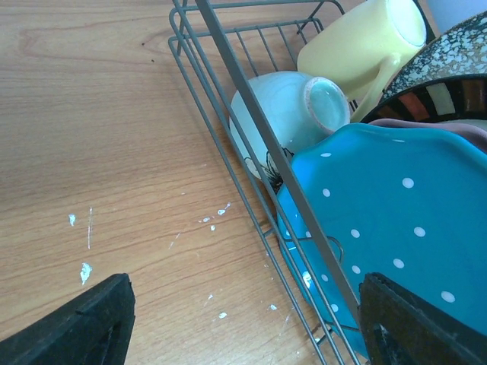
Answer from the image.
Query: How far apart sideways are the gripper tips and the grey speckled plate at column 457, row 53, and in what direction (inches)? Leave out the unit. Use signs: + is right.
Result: +7.1
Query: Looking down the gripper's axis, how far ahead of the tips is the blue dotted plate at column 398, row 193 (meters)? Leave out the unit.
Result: 0.091
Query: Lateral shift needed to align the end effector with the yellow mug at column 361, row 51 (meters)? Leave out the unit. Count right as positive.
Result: +0.104
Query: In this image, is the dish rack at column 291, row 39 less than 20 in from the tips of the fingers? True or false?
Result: true
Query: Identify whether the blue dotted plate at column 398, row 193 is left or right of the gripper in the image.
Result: right
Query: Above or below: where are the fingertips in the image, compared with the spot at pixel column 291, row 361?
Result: above
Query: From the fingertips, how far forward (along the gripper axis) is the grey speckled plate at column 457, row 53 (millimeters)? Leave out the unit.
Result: 205
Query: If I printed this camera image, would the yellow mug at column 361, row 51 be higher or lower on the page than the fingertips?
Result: higher
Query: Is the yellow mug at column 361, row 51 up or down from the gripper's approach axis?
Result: up
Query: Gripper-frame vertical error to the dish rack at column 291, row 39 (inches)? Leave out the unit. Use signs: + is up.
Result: +3.1
